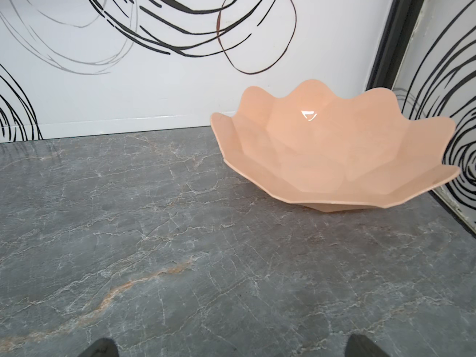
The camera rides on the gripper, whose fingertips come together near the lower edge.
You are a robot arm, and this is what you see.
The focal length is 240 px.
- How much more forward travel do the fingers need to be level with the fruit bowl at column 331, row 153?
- 26.9 cm
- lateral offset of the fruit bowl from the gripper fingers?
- Right: 14.3 cm
